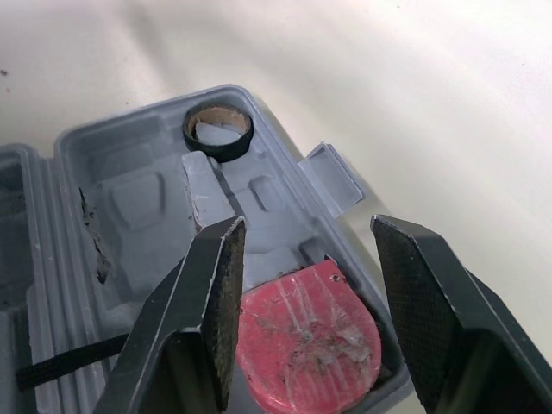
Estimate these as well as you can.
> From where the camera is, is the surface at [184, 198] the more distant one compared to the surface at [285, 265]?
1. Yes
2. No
1
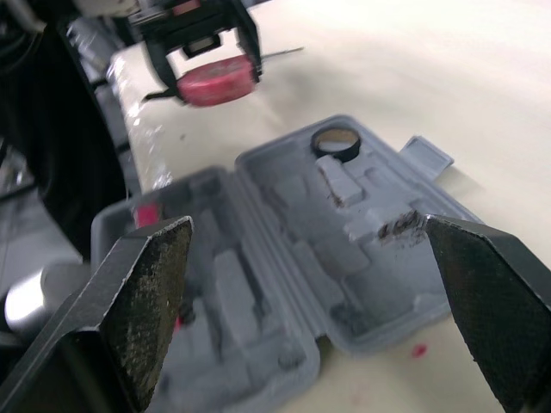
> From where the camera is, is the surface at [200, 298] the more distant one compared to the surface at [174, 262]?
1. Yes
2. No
1
